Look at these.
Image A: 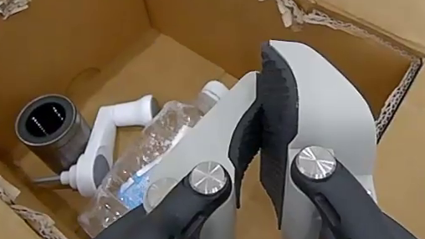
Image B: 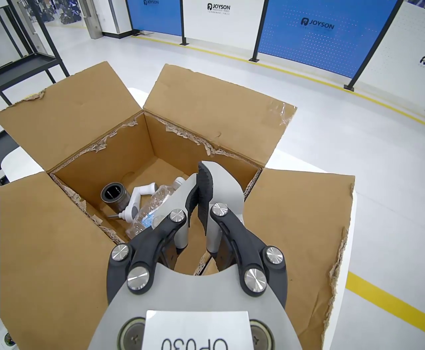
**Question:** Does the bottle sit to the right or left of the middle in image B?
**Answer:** Left

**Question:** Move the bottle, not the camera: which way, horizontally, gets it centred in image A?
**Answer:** Right

